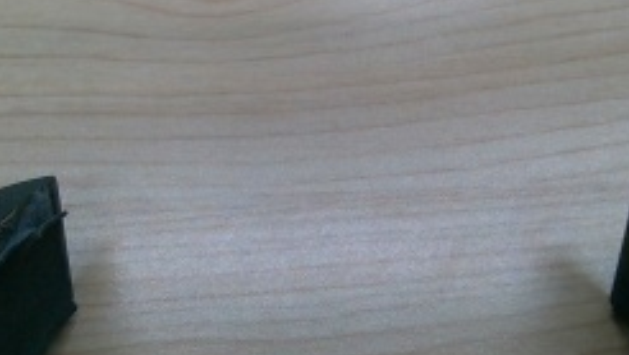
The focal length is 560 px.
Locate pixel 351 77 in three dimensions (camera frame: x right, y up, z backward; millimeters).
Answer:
(10, 28, -158)

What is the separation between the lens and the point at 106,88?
0.155 metres

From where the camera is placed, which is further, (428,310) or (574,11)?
(574,11)

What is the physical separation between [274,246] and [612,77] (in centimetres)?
10.6

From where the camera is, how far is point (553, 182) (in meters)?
0.146

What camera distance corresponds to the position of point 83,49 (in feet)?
0.527

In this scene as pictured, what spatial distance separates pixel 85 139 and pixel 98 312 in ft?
0.158

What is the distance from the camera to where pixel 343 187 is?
14.3 centimetres

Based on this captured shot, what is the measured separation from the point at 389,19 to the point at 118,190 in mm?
92

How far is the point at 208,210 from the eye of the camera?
0.139 m

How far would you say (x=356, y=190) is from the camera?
143 millimetres

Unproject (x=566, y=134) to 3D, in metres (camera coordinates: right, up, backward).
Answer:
(0.067, 0.012, -0.152)

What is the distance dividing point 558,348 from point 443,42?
0.289ft

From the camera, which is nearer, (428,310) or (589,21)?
(428,310)

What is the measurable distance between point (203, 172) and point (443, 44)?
78 mm

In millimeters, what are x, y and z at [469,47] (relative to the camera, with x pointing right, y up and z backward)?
(44, 38, -164)

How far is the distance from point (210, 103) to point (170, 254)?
0.145ft

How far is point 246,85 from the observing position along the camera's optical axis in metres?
0.156

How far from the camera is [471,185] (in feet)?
0.474

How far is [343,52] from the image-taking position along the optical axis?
16.2 cm

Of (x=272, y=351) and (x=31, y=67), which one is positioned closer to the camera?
(x=272, y=351)
